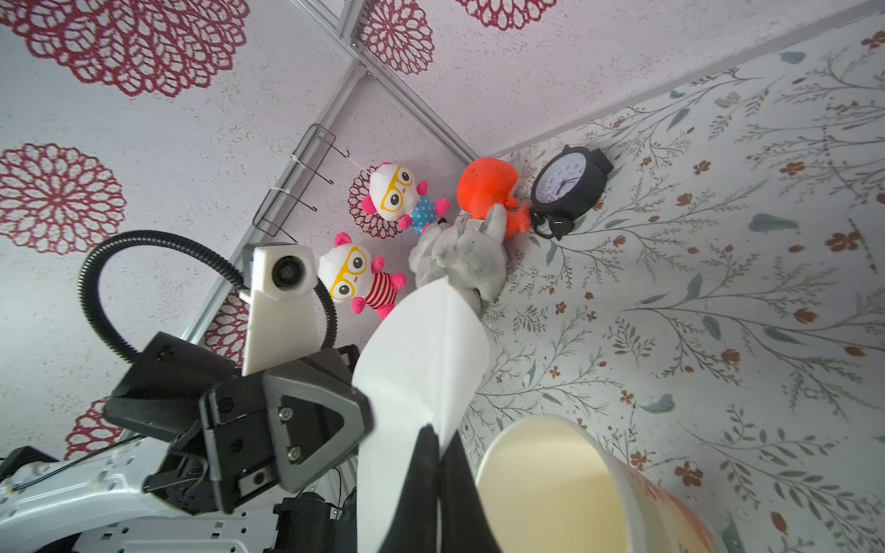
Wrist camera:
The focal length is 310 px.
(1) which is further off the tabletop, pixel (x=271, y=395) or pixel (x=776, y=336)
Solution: pixel (x=271, y=395)
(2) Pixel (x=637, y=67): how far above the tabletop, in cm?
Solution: about 2.2 centimeters
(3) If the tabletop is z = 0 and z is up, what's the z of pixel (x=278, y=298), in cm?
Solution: about 30.9 centimeters
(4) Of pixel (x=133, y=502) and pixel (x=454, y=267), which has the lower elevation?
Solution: pixel (x=454, y=267)
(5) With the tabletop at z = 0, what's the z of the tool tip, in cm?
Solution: about 26.0 centimeters
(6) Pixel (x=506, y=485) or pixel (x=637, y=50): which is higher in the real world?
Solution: pixel (x=506, y=485)
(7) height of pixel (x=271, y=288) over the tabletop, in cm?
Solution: about 31.5 centimeters
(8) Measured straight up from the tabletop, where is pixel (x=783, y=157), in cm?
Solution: about 0.0 centimeters
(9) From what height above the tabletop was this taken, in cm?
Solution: about 32.7 centimeters
